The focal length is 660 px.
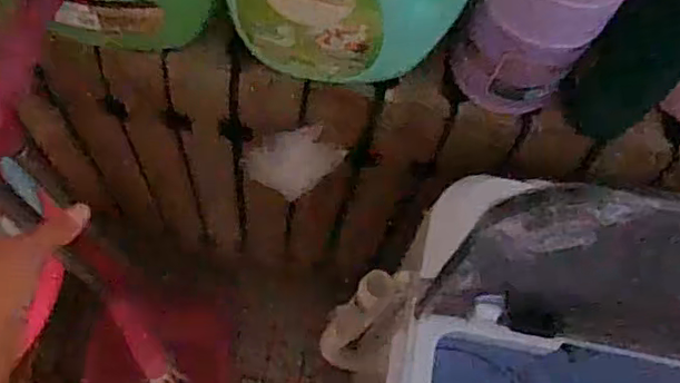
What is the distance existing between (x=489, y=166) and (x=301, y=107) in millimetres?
174

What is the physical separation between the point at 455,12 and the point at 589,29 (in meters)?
0.092

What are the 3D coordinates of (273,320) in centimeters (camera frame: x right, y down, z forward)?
(-11.7, 22.3, 116.2)

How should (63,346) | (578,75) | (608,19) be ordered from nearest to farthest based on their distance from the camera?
(608,19)
(578,75)
(63,346)

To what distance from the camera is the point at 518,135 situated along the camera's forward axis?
1.828ft

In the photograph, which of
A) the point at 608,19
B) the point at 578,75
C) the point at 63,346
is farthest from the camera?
the point at 63,346

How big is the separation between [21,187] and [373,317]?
46.1 centimetres

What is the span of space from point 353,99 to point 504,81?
123mm

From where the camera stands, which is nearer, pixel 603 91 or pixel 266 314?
pixel 603 91

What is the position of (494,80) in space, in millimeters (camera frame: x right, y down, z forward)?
(120, -86, 520)

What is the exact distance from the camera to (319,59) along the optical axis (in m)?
0.507

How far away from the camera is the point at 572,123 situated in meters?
0.563

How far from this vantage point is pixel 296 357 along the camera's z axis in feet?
3.827

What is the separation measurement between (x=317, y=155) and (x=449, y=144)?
0.388 feet

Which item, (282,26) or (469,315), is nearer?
(282,26)

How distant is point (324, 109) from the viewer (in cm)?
56.9

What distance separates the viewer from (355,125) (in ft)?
1.909

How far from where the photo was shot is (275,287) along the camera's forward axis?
1164mm

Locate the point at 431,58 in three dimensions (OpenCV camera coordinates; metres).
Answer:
(0.072, -0.106, 0.529)

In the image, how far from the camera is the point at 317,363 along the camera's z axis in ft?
3.848

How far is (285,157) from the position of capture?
618 millimetres

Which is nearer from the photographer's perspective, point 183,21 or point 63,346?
point 183,21

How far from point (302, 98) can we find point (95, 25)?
0.178 meters
